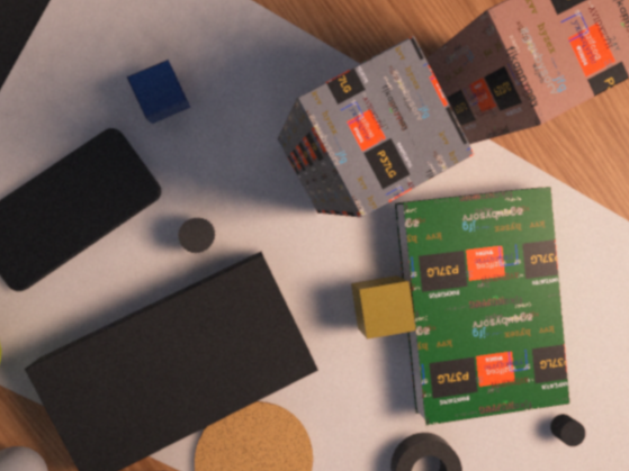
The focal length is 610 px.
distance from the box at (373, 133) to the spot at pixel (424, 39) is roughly twenty-four centimetres
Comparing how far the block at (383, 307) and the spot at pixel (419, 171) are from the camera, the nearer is the spot at pixel (419, 171).
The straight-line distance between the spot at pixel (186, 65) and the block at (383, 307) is twenty-six centimetres.
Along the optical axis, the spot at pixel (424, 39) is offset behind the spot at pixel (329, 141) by twenty-one centimetres.
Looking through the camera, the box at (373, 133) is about thirty-two centimetres away.
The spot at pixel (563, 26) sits thirty-three centimetres from the camera.
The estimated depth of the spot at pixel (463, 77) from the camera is thirty-nine centimetres.
